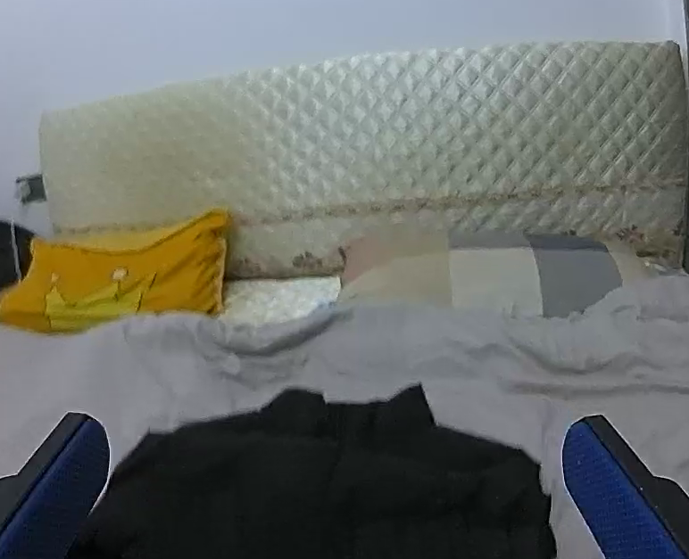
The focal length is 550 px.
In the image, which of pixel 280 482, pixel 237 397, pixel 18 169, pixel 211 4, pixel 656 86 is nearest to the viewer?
pixel 280 482

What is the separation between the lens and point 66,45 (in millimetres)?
1318

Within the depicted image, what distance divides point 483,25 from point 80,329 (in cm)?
114.8

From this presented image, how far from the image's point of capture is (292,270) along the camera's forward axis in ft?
4.397

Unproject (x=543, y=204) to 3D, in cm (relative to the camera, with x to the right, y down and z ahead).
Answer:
(45.4, -16.8, 118.3)

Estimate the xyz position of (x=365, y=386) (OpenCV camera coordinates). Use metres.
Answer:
(0.031, 0.159, 0.804)

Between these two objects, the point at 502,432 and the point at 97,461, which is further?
the point at 502,432

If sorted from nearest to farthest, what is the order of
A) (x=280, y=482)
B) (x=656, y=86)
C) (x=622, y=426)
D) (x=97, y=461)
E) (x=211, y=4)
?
1. (x=97, y=461)
2. (x=280, y=482)
3. (x=622, y=426)
4. (x=656, y=86)
5. (x=211, y=4)

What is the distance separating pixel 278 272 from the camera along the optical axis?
1.347 meters

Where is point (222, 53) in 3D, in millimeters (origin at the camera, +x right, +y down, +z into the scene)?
(-304, -566, 1267)

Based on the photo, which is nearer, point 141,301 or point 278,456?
point 278,456

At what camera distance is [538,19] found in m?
1.126

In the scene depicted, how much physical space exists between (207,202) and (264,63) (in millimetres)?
373

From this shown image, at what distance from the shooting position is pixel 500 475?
502mm

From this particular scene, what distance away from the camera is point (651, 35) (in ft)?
3.564

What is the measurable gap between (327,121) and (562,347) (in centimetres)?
74.3

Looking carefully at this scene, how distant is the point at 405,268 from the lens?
104.6cm

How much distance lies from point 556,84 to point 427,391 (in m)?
0.756

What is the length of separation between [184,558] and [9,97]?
1.545 meters

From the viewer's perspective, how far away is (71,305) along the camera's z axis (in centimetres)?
113.5

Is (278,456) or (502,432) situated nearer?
(278,456)

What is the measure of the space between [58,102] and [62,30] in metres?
0.213

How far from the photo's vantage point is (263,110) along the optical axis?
1237 millimetres
